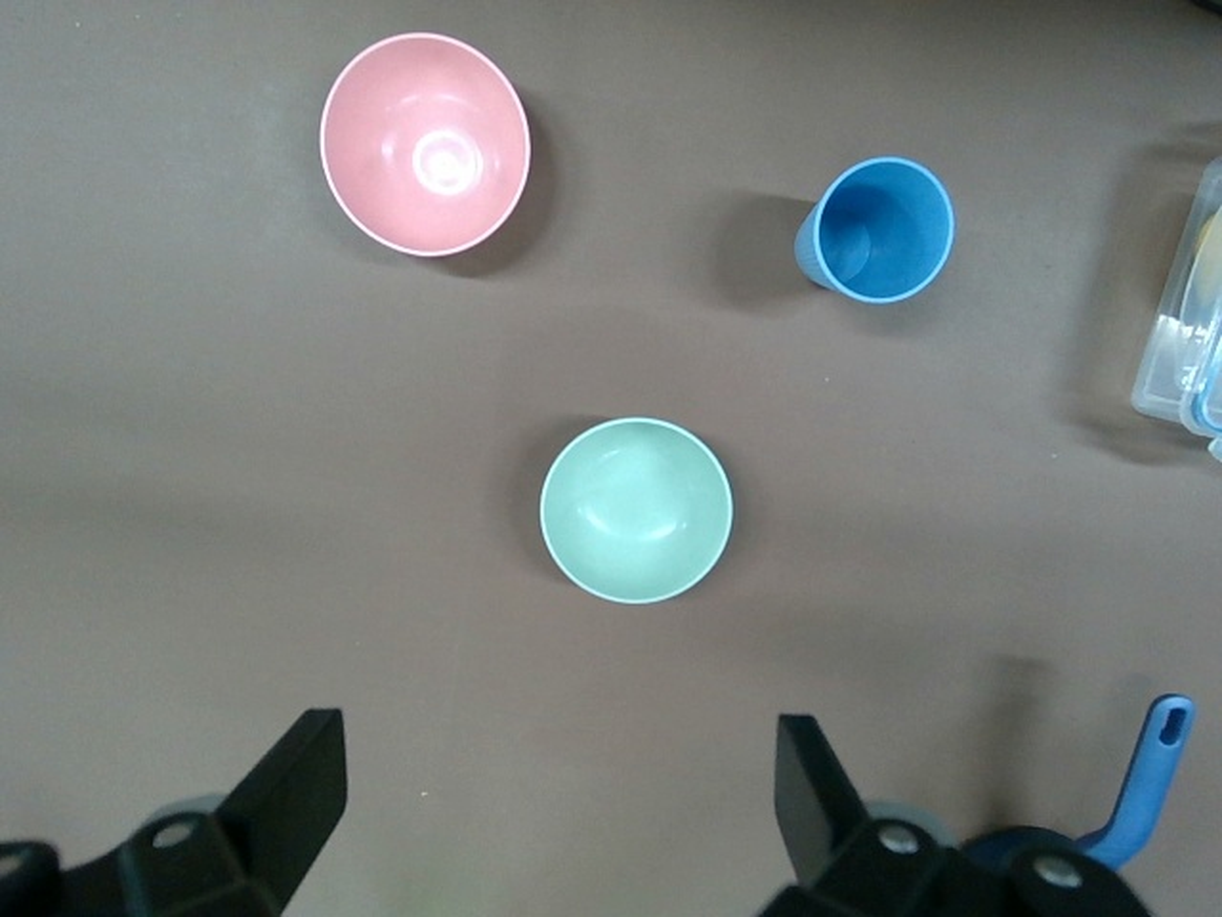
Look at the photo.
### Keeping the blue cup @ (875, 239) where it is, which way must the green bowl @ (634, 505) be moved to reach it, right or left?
right

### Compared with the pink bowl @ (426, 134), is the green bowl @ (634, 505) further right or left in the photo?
right

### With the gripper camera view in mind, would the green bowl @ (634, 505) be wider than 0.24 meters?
No

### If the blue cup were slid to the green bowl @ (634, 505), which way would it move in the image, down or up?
down

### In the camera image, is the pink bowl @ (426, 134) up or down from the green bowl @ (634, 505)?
up

